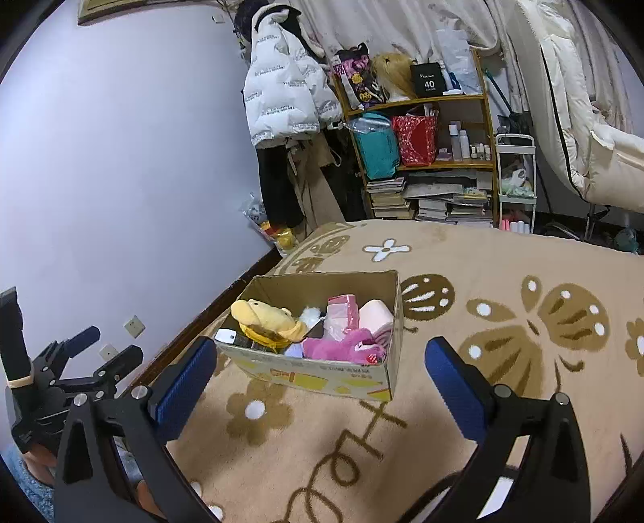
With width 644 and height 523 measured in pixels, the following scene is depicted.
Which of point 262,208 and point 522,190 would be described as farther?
point 262,208

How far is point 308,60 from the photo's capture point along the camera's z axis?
2.795ft

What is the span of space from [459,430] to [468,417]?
0.798 ft

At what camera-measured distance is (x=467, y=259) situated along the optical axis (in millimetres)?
446

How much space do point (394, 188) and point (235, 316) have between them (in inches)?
41.89

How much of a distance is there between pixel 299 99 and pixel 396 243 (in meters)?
0.728

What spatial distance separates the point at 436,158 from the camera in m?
1.050

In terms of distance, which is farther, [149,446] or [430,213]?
[430,213]

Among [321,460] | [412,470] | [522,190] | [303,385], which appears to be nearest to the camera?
[412,470]

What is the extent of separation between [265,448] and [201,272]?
1.114 metres

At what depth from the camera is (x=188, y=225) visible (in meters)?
1.112

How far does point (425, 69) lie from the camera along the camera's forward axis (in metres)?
0.753

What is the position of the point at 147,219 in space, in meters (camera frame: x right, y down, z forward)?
(-0.811, -0.224, 0.937)

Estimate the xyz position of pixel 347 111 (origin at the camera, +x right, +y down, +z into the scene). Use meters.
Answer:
(0.130, -0.753, 1.026)

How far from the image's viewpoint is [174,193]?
1022mm

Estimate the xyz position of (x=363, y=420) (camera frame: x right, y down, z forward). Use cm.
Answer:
(5.5, 20.0, 27.7)

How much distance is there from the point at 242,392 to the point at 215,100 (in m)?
1.416

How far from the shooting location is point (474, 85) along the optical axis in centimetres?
67.5

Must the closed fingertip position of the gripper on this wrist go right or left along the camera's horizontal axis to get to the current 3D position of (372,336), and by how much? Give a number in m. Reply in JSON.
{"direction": "right", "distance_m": 0.063}

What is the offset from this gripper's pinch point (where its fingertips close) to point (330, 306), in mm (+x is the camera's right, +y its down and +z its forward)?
(12, 20, 226)

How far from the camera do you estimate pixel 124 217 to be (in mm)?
847

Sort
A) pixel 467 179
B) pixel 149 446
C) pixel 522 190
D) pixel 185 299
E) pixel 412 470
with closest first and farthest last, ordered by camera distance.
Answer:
pixel 149 446
pixel 412 470
pixel 522 190
pixel 467 179
pixel 185 299

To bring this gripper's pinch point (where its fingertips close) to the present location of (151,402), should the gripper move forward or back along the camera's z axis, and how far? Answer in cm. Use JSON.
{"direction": "back", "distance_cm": 7.2}

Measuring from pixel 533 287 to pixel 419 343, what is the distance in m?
0.247

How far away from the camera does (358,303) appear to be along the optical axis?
0.379 metres

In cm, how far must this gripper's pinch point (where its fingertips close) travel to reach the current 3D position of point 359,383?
17.5

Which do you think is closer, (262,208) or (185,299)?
(185,299)
